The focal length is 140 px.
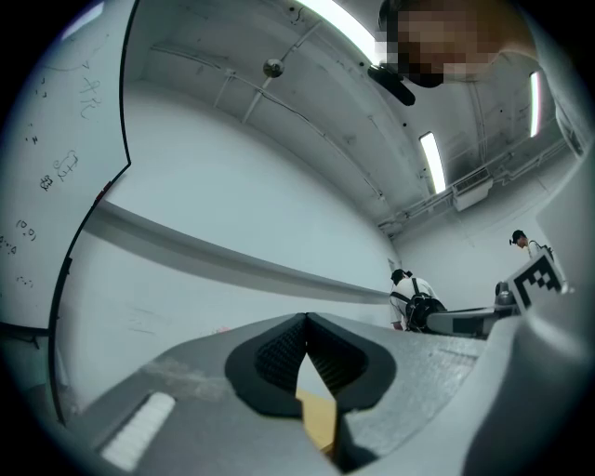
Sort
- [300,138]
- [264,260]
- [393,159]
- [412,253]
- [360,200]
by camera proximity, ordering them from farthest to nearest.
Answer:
[412,253] > [360,200] > [393,159] > [300,138] > [264,260]

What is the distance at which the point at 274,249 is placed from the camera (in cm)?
88.6

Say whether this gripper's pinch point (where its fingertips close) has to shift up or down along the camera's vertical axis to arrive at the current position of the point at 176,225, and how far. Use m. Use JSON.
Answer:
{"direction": "up", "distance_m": 0.123}

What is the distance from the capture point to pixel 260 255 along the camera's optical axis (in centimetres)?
80.3

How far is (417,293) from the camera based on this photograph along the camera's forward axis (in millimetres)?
1057

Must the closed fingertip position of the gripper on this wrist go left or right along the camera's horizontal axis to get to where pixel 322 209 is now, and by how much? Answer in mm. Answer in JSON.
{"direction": "right", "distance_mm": 228}

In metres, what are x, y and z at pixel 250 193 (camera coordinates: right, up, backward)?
(-0.358, 0.329, -0.944)

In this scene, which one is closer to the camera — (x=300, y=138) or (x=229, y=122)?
(x=229, y=122)

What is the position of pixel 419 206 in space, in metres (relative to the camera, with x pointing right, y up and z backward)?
(2.510, 0.694, -2.391)

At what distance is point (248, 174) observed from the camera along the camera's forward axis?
1014mm

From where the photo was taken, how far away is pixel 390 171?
1977 millimetres

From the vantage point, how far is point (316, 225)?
130.9 cm

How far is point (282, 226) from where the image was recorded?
101.2cm

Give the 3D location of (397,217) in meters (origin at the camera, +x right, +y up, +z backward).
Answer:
(2.035, 0.477, -2.588)

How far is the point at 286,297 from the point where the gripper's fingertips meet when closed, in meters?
0.941

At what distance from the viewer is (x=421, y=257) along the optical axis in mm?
2575

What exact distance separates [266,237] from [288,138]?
1.423m

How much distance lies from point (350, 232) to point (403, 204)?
1.828 meters

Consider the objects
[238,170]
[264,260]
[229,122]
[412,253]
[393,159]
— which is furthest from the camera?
[412,253]

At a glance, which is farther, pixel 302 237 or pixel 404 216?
pixel 404 216

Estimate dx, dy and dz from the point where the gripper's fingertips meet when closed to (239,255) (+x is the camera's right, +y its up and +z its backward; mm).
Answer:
(-355, -35, -644)

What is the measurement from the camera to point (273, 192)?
1.112 metres

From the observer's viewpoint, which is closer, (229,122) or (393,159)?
(229,122)

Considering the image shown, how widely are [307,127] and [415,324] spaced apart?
2.340 m

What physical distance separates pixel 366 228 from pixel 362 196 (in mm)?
562

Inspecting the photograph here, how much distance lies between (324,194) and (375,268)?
1222 millimetres

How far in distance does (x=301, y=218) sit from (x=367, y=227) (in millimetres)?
1619
